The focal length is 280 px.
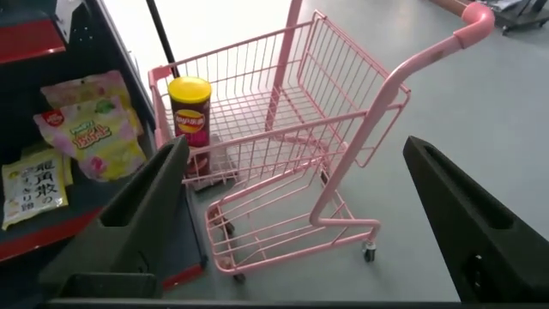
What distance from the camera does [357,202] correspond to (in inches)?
49.31

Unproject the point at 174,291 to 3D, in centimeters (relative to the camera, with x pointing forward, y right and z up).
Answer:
(101.0, -35.3, -49.6)

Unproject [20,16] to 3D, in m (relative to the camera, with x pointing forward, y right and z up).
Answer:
(0.371, -0.330, 0.178)

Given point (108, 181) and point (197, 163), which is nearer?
point (197, 163)

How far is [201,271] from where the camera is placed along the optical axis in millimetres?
993

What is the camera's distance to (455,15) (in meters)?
2.54

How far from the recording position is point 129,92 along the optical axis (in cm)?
75.9

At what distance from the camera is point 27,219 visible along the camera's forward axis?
25.42 inches

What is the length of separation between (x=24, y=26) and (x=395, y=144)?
1.49m

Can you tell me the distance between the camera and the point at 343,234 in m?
1.13

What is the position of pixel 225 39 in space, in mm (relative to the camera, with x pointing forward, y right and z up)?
(2264, -385, 904)

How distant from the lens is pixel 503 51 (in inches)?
82.09

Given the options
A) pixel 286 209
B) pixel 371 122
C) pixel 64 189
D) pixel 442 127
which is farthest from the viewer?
pixel 442 127

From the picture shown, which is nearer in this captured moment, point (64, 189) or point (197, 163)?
point (197, 163)

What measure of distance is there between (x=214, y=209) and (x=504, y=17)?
2.66 m

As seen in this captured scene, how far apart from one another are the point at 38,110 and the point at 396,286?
1250 millimetres

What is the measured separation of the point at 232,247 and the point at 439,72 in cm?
180.0

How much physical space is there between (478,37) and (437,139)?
4.055 feet

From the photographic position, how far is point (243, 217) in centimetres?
120.4

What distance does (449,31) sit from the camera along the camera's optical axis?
2359mm

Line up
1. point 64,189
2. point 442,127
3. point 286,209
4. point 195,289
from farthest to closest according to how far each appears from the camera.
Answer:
point 442,127, point 286,209, point 195,289, point 64,189

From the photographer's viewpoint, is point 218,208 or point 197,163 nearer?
point 197,163

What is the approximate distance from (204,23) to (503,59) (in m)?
2.32
